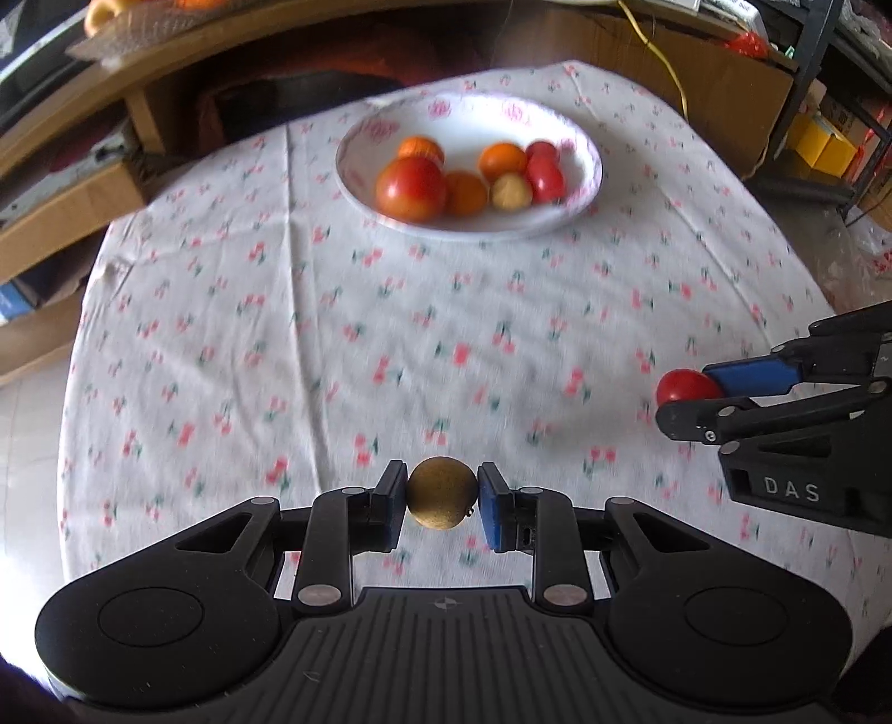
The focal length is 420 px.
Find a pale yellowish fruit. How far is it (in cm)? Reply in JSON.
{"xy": [510, 190], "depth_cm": 24.2}
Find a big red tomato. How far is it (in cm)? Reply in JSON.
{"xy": [411, 187], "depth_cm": 21.3}
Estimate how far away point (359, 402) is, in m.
0.210
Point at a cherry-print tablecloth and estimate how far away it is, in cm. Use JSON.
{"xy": [334, 311], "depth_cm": 23.4}
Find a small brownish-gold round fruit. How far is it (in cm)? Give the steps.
Location: (442, 492)
Opposite edges: (434, 529), (449, 457)
Apparent span = √((449 − 434)² + (529 − 457)²) = 74 px
True span ≈ 2.7 cm
Depth = focal length × true span / apparent span = 420 × 2.7 / 74 = 15.3 cm
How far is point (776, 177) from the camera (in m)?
0.595
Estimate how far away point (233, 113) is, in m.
0.332
